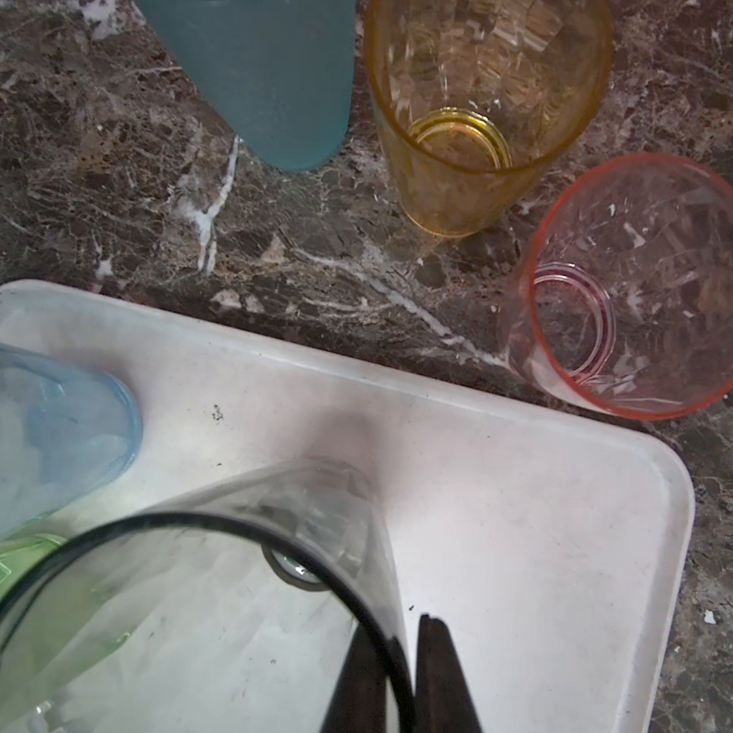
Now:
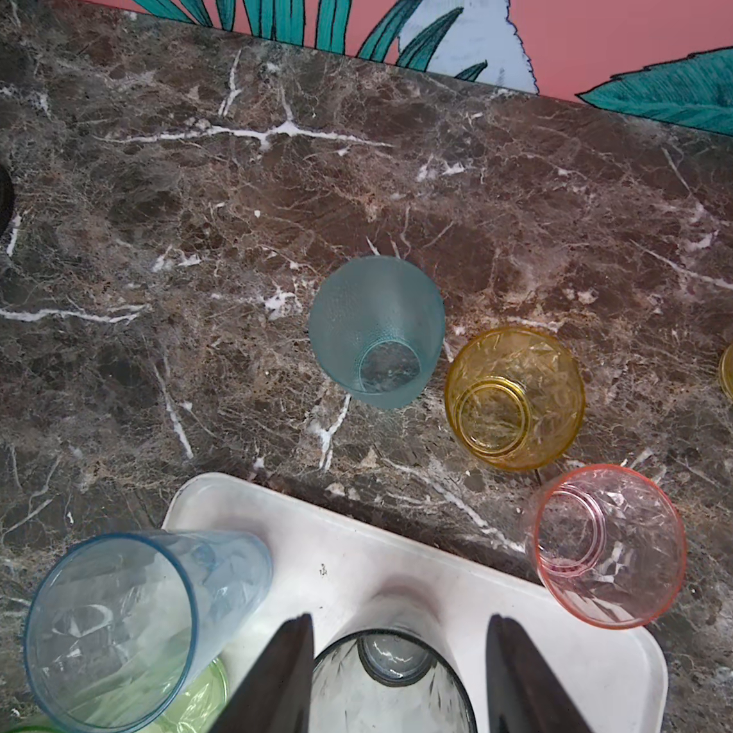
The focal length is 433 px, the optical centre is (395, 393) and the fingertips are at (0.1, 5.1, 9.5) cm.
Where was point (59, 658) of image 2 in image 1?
out of view
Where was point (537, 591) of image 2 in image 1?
[523, 411]
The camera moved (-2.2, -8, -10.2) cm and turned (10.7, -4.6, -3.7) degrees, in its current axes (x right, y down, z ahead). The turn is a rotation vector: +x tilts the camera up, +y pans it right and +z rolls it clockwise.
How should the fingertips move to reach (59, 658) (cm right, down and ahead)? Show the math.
In image 1: out of view, so can't triangulate
Depth ≈ 20.2 cm
Right of the camera ≈ -15.8 cm
Down from the camera ≈ 11.6 cm
Offset = (right, down, depth) − fingertips = (-15.8, 11.6, 20.2) − (0.1, 5.1, 9.5) = (-15.9, 6.5, 10.7) cm
Would closing now pinch that exact spot? no
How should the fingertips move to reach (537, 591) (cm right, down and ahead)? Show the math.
In image 1: (523, 411)
Lens distortion: small, but non-square pixels can throw off triangulation
Depth ≈ 31.9 cm
Right of the camera ≈ 10.5 cm
Down from the camera ≈ 13.6 cm
Offset = (right, down, depth) − fingertips = (10.5, 13.6, 31.9) − (0.1, 5.1, 9.5) = (10.4, 8.5, 22.4) cm
Would closing now pinch that exact spot? no
